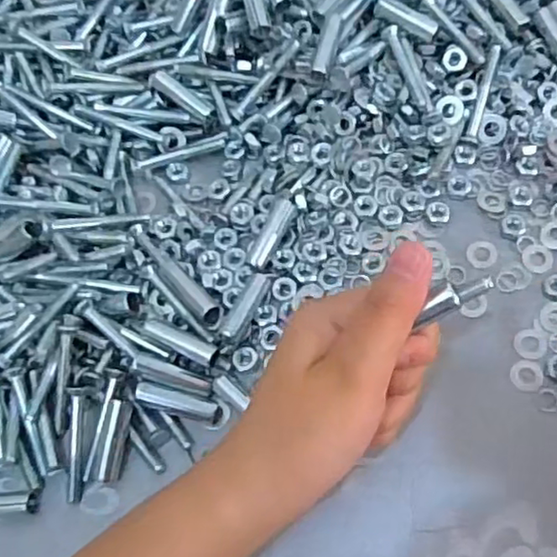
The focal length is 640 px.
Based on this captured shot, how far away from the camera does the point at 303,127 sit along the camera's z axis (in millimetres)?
379

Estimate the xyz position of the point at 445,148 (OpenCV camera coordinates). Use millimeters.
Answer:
(94, -71, 356)

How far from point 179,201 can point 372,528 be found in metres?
0.207

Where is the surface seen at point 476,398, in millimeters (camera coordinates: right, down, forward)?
(98, 59, 303)

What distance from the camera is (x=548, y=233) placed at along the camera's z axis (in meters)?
0.338

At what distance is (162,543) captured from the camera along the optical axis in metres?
0.232

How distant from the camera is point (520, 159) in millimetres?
354

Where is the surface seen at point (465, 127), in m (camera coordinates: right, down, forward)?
(0.108, -0.086, 0.367)

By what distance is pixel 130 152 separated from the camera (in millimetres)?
388

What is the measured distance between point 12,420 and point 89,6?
25.5 cm

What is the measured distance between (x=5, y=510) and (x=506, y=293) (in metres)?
0.268

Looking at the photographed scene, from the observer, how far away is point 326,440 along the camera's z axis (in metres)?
0.219

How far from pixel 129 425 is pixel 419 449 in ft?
0.463

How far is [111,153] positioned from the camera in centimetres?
38.5

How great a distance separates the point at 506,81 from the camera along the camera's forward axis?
37.1 centimetres

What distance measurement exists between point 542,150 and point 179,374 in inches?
9.18

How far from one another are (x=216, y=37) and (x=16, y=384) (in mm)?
222

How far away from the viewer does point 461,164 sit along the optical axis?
14.28 inches
